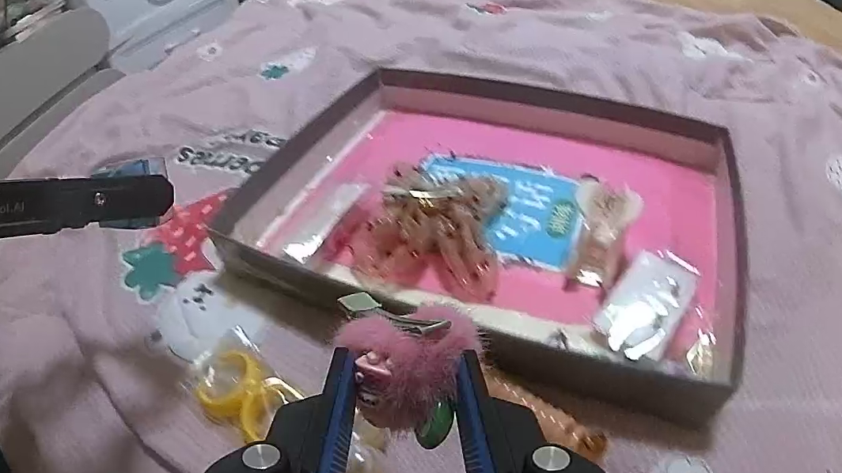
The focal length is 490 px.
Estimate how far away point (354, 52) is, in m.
0.494
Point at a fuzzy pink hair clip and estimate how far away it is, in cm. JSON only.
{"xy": [407, 372], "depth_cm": 11.7}
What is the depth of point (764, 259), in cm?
24.6
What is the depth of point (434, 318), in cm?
13.0
